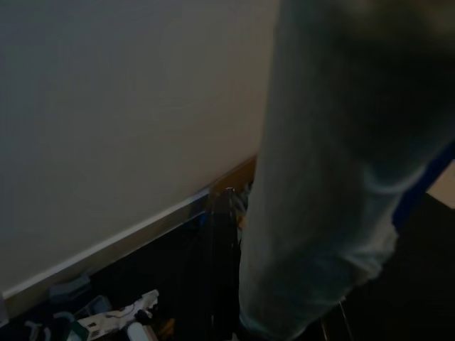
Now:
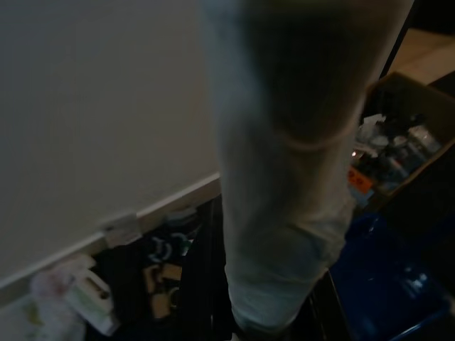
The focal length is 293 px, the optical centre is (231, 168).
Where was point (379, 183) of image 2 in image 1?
hidden
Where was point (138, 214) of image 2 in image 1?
[5, 294]
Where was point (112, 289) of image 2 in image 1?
out of view
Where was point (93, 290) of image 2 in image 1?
out of view
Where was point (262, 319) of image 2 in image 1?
moved
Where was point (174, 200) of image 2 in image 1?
[61, 270]
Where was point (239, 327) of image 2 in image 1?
on the gripper
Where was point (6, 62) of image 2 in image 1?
out of view
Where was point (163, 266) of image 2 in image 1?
out of view
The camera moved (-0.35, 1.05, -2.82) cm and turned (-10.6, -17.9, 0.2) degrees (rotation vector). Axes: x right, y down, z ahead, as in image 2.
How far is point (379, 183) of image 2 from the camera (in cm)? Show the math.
In image 1: hidden, so can't triangulate
Estimated depth ~ 77.4 cm
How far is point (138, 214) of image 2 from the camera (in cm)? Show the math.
In image 1: (5, 294)
Lens distortion: small
Corrected for the turn = (5, 294) rotated by (10.6, 17.9, -0.2) degrees = (134, 220)
Parallax in y = 220 - 214 = 6 px, too small to triangulate
Estimated depth ~ 70.7 cm
